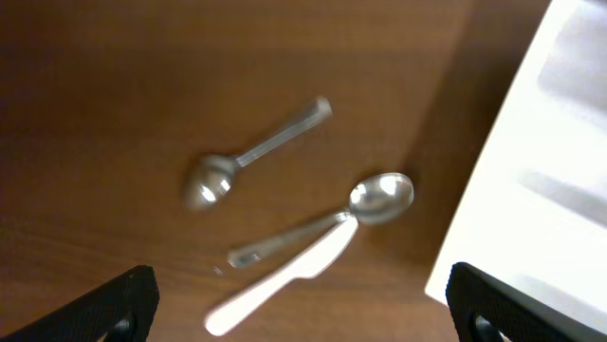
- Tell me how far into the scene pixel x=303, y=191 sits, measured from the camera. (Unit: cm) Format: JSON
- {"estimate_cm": 32.3}
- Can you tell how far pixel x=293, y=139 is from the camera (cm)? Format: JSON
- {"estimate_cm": 33.7}
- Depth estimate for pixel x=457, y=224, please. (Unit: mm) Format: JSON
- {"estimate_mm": 262}
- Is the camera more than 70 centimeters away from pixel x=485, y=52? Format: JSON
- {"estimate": false}
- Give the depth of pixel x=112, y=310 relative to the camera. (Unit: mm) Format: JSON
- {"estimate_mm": 74}
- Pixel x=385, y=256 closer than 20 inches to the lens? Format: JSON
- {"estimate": true}
